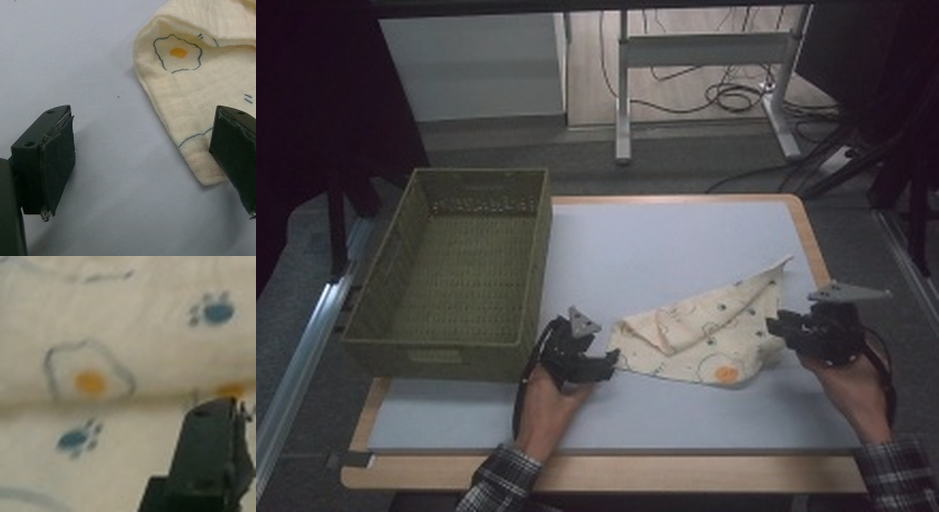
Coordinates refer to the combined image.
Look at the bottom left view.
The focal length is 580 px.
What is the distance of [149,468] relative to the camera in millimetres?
189

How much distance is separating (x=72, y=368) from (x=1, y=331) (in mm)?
33

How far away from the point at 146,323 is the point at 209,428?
11.7 centimetres

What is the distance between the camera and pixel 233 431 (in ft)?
0.312

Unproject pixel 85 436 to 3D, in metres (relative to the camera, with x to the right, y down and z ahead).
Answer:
(-0.013, 0.018, 0.203)

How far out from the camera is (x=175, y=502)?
76mm

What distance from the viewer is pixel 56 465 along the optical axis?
0.655 ft

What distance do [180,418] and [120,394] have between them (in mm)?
23

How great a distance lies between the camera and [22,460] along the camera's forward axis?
0.205 m

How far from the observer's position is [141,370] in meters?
0.203

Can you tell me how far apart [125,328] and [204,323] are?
0.094 feet

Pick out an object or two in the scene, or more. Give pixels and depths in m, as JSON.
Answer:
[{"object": "fabric", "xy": [223, 333], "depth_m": 0.197}]

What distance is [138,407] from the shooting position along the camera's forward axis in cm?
20.4

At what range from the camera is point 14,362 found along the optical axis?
21.7 cm

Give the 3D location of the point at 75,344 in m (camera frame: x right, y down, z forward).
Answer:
(-0.017, -0.014, 0.212)
